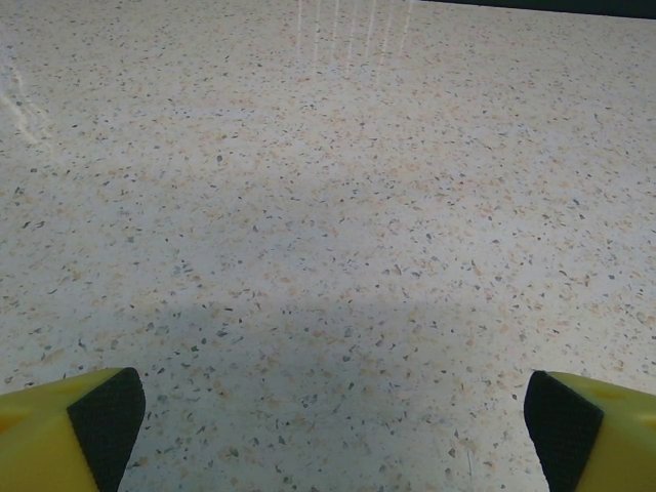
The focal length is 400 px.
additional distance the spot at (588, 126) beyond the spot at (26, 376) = 5 inches
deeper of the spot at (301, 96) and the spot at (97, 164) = the spot at (301, 96)
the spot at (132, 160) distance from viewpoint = 9 inches
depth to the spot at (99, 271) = 7 inches
